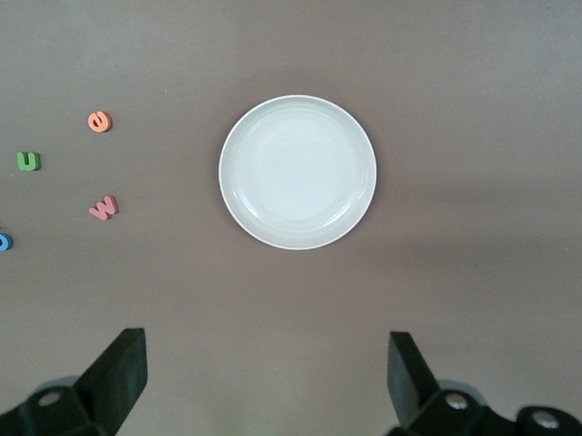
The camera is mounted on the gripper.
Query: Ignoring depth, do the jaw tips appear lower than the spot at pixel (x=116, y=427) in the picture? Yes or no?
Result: No.
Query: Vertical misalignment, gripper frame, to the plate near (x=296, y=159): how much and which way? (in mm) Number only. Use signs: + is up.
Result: 56
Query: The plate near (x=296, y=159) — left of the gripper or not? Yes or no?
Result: No.
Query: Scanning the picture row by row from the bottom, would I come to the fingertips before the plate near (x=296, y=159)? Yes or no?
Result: Yes.
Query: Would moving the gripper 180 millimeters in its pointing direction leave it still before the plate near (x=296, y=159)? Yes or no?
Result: Yes.
